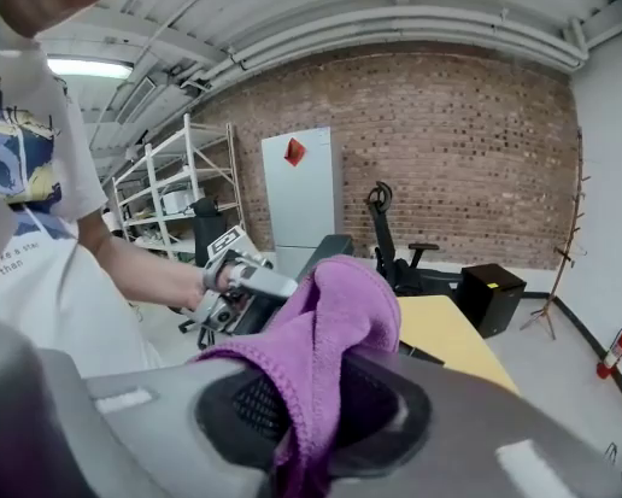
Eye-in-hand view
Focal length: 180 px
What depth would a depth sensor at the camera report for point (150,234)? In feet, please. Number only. 8.9
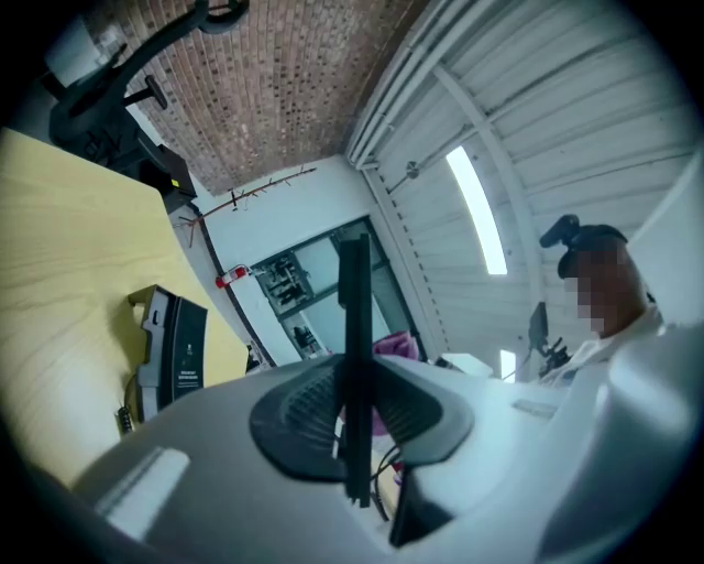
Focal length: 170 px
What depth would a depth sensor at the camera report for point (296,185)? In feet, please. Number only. 7.2
